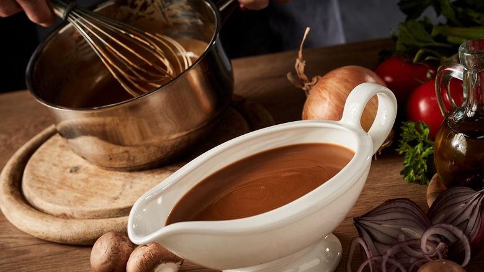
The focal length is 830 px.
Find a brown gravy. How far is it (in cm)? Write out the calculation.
Position in the image: (261, 182)
Opposite edges: (166, 221), (352, 152)
Apparent size = sqrt((352 - 166)^2 + (221 - 152)^2) = 198 px
Real size: about 16.2 cm
Depth = focal length * real size / apparent size = 830 * 16.2 / 198 = 67.9 cm
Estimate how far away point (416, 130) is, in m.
0.787
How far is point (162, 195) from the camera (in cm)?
65.5
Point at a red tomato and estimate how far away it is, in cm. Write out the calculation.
Position in the image: (404, 75)
Opposite edges: (378, 75), (435, 74)
Apparent size = sqrt((435 - 378)^2 + (75 - 74)^2) = 57 px
Real size: about 6.1 cm
Depth = focal length * real size / apparent size = 830 * 6.1 / 57 = 88.8 cm
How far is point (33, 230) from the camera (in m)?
0.805
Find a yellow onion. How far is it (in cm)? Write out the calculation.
Position in the image: (333, 90)
Opposite edges: (287, 77), (376, 101)
Apparent size = sqrt((376 - 287)^2 + (101 - 77)^2) = 92 px
Real size: about 9.1 cm
Depth = focal length * real size / apparent size = 830 * 9.1 / 92 = 82.1 cm
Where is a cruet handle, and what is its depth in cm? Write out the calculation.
Position in the image: (445, 86)
Opposite edges: (443, 115), (450, 63)
Apparent size = sqrt((450 - 443)^2 + (115 - 63)^2) = 52 px
Real size: about 4.6 cm
Depth = focal length * real size / apparent size = 830 * 4.6 / 52 = 73.4 cm
